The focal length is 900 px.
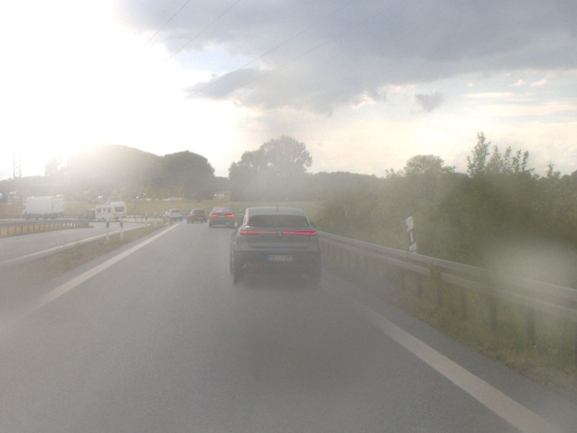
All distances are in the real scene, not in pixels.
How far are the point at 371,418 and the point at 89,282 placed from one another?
12734mm

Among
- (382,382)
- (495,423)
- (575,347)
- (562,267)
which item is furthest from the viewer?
(562,267)

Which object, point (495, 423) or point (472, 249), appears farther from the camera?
point (472, 249)

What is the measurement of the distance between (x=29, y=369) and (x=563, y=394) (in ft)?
15.9

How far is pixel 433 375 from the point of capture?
8.45 m

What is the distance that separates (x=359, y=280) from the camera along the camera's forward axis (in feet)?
60.7

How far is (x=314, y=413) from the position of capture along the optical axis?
6755 millimetres

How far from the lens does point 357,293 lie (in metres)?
16.4

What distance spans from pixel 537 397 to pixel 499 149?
49.7ft

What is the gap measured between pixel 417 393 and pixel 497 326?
439cm

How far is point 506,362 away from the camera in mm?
9276

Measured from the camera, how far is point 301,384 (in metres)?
7.97

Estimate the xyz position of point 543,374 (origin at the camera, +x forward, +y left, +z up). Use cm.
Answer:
(850, -237, -140)

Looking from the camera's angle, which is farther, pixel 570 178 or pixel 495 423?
pixel 570 178

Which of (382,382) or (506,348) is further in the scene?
(506,348)

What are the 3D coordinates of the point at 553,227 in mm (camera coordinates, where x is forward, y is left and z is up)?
(16664, -4821, -188)

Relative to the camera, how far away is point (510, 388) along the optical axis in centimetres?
788

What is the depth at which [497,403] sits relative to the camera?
23.9 feet

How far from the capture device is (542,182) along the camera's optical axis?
58.8 feet

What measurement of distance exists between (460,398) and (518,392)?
0.74 meters

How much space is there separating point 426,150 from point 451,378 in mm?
7887

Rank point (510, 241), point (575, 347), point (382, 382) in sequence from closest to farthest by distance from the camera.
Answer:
point (382, 382)
point (575, 347)
point (510, 241)

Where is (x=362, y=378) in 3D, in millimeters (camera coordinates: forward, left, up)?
(8133, -660, -1384)
